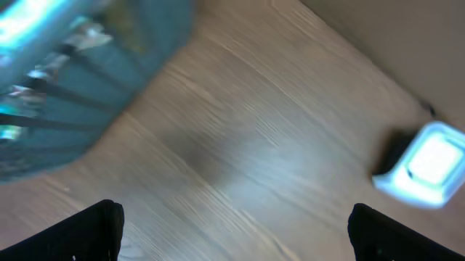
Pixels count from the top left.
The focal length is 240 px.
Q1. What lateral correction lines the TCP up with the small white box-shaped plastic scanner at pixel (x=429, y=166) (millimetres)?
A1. right by 309 millimetres

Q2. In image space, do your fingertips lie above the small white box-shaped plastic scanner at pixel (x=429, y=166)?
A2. no

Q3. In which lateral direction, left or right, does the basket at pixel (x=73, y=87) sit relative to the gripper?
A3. left

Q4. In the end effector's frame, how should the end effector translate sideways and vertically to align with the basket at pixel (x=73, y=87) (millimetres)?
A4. left by 258 millimetres, down by 31 millimetres

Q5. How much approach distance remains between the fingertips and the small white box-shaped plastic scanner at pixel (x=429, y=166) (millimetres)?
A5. about 236 millimetres

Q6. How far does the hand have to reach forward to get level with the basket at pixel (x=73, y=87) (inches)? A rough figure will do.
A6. about 12 inches

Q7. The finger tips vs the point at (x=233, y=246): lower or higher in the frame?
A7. higher

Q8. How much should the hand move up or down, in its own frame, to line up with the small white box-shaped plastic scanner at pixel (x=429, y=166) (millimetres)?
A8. down by 140 millimetres

